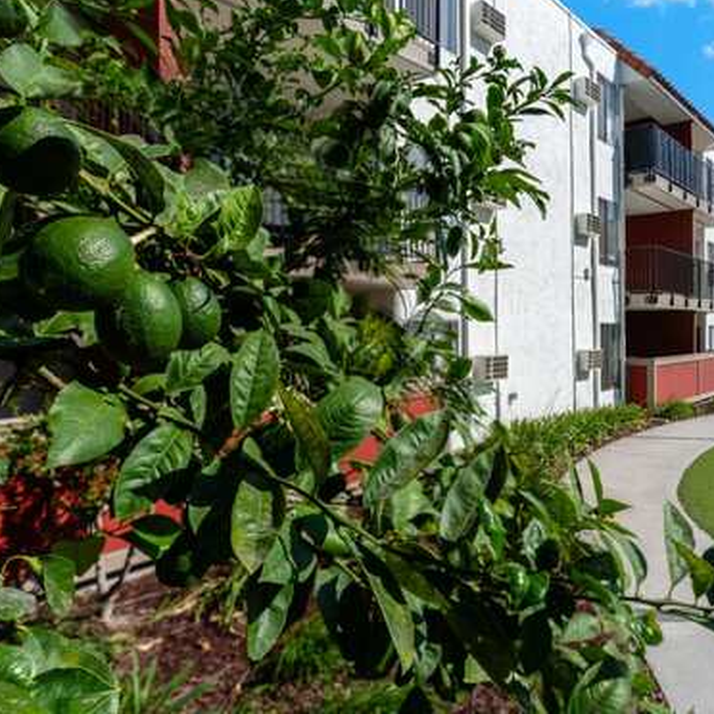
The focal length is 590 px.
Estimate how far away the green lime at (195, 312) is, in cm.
83.4
